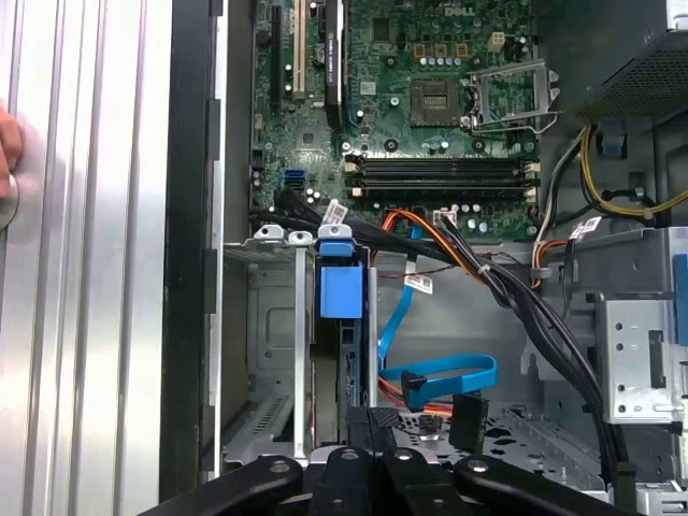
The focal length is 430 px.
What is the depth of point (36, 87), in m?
0.405
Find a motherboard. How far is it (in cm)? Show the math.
Pixel: (373, 108)
Opposite edges: (254, 120), (509, 120)
Apparent size = 509 - 254 = 255 px
Physical size ~ 21.6 cm
Distance = focal length * physical size / apparent size = 430 * 21.6 / 255 = 36.4 cm
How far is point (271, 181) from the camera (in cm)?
37.0
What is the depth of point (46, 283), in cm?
38.7
